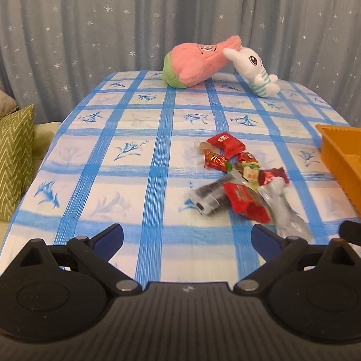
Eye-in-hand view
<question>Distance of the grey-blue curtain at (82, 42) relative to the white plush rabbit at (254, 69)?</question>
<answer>about 65.3 centimetres</answer>
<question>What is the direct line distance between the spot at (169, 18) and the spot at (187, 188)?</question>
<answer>about 67.2 centimetres</answer>
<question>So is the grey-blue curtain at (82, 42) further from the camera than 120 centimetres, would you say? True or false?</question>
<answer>false</answer>
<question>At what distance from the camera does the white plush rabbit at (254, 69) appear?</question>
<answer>about 46.4 centimetres</answer>
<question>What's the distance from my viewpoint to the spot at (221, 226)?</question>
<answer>about 25.4 centimetres</answer>
